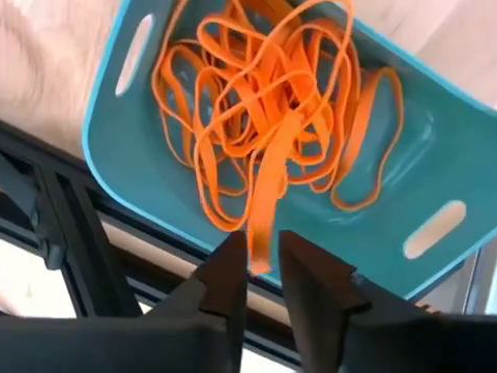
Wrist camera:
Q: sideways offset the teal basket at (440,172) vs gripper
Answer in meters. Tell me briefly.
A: Should be 0.089 m right.
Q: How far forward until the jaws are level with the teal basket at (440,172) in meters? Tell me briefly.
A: 0.052 m from the fingertips.
